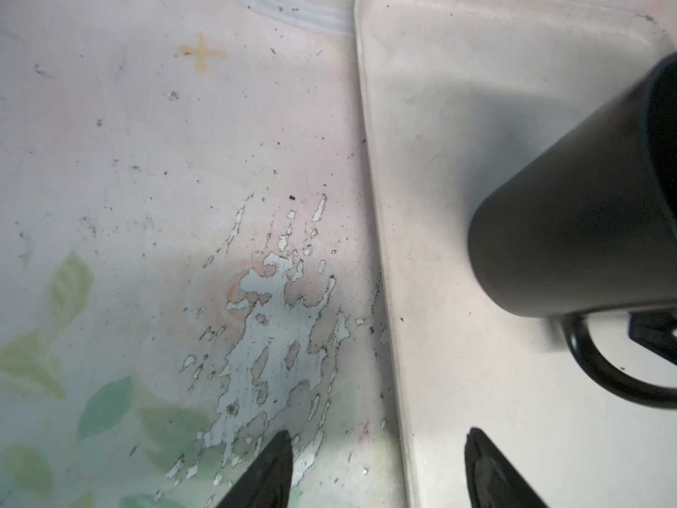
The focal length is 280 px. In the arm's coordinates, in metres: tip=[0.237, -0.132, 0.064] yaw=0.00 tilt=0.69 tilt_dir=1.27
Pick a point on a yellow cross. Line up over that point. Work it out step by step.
Yellow cross: at (186, 50)
Going straight down, the gripper lands at: (349, 401)
Error right in the picture: about -0.093 m
Error up in the picture: about 0.176 m
Picture right, in the arm's axes = (cos(yaw), sin(yaw)) = (cos(0.00), sin(0.00)) = (1.000, 0.000)
Picture up, in the arm's axes = (-sin(yaw), cos(yaw)) = (0.000, 1.000)
Move = error right * picture right + error up * picture up = -0.093 * (1.000, 0.000) + 0.176 * (0.000, 1.000) = (-0.093, 0.176) m
New position = tip + move = (0.237, -0.132) + (-0.093, 0.176) = (0.144, 0.044) m
Length of the move = sqrt((-0.093)^2 + 0.176^2) = 0.199 m
Lined up before moving (within 0.02 m)? 0.199 >= 0.02, so no
